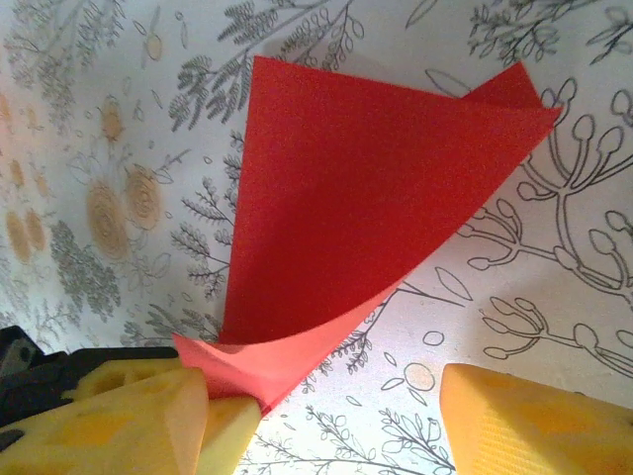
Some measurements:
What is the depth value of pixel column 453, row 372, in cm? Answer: 8.6
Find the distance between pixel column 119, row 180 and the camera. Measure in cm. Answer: 18.3
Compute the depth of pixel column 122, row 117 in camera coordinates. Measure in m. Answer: 0.169
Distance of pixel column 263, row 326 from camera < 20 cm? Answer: yep
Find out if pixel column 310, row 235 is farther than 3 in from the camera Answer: yep
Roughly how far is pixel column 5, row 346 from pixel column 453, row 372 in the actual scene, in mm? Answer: 170
